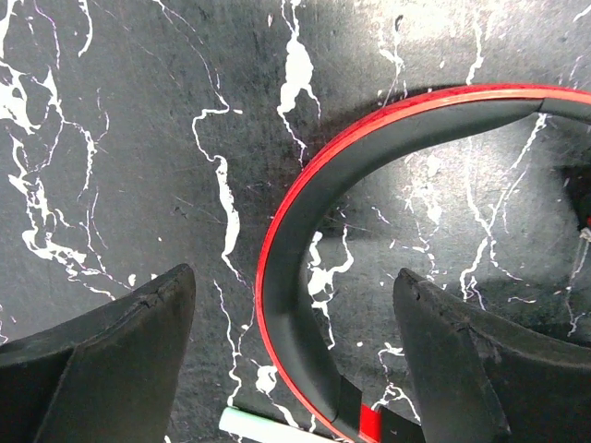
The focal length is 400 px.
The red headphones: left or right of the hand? Right.
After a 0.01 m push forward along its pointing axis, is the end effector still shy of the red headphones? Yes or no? Yes.
